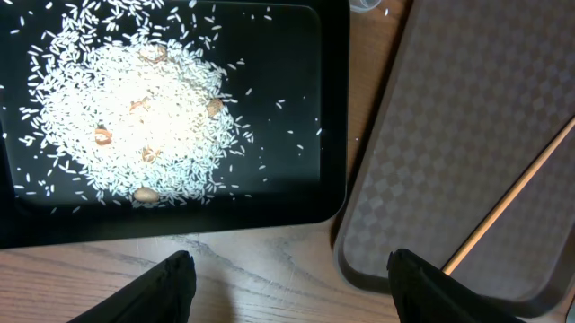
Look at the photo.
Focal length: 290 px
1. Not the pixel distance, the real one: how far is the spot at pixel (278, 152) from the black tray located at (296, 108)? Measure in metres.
0.041 metres.
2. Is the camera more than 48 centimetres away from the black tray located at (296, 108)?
No.
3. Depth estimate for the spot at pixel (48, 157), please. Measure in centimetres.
22.6 centimetres.
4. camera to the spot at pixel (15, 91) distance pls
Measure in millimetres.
215 millimetres.
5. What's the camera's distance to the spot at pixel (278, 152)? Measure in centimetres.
25.9 centimetres.
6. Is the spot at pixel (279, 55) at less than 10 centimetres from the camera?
No.
